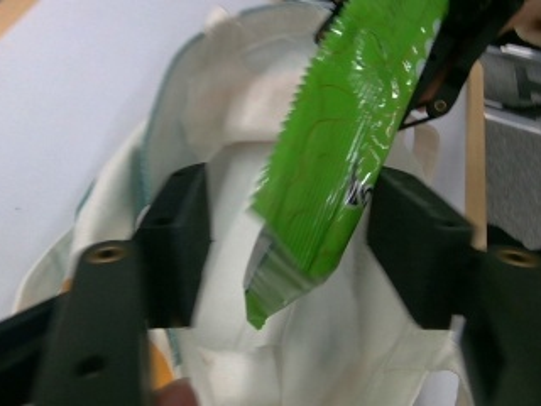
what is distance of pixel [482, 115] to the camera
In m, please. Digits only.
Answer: 0.422
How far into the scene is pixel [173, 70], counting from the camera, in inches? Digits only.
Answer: 8.3
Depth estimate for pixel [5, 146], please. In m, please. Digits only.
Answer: 0.320
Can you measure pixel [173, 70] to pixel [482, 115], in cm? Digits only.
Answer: 36.7
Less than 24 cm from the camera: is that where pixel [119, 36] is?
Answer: no
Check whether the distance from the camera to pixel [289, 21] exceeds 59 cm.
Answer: no
